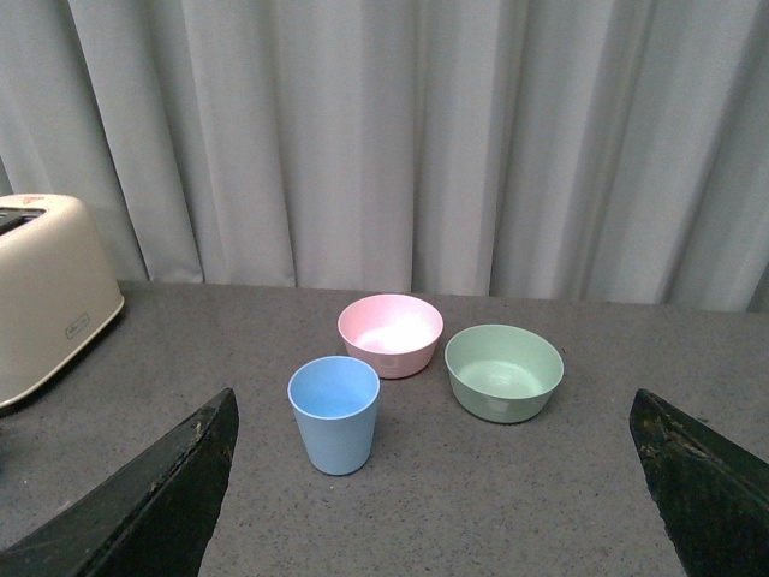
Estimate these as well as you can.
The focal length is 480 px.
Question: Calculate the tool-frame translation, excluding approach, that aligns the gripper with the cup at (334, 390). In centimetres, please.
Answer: 5.6 cm left, 23.3 cm down

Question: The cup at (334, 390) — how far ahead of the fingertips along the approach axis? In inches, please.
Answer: about 10.6 in

